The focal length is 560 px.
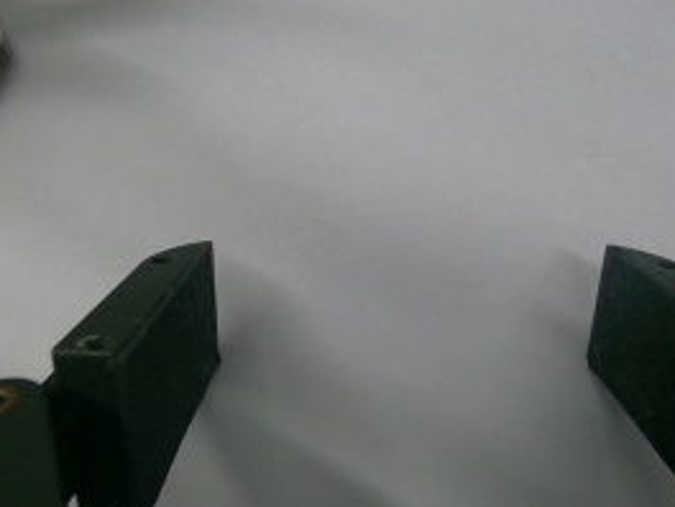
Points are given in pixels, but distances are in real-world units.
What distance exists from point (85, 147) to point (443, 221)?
0.273 ft

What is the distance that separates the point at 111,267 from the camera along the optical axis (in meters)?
0.113

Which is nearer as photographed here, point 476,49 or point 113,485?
point 113,485

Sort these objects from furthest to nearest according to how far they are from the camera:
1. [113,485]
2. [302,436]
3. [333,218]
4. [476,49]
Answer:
[476,49] > [333,218] > [302,436] > [113,485]

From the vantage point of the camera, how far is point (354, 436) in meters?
0.097

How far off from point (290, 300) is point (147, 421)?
4.7cm

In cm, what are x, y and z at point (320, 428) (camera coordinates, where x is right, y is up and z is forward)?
(-0.3, -3.0, 9.7)

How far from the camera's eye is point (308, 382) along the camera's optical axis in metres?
0.101

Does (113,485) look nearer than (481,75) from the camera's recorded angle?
Yes

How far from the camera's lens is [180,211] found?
0.119 m

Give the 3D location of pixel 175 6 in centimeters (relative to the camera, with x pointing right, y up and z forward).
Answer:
(-4.5, 6.8, 15.1)

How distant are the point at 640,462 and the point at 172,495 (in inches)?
3.08

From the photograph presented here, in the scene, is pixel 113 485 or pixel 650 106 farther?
pixel 650 106

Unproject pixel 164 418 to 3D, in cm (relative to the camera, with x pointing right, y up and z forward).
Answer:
(-2.1, -2.0, 7.0)

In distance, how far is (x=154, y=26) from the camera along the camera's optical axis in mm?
147

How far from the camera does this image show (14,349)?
10.6 cm

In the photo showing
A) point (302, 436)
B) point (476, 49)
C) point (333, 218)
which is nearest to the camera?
point (302, 436)

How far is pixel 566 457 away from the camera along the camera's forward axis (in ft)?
0.308

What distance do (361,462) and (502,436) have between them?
25 millimetres

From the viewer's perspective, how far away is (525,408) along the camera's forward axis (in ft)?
0.321

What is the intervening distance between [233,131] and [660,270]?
0.093 m

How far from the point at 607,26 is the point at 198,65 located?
108 mm

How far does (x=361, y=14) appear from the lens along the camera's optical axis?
5.81 inches
